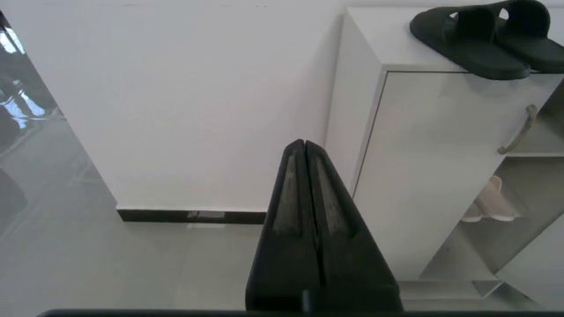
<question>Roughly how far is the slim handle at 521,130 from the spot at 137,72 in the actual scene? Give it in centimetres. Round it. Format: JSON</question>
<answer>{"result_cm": 86}</answer>
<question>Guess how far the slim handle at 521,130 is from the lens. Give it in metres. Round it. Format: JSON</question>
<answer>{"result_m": 0.49}</answer>
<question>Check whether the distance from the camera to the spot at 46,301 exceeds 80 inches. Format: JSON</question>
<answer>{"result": false}</answer>
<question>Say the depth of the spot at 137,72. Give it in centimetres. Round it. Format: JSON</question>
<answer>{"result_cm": 75}</answer>
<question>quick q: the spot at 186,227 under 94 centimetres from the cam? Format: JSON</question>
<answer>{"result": false}</answer>
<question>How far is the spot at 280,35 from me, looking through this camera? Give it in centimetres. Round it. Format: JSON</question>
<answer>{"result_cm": 69}</answer>
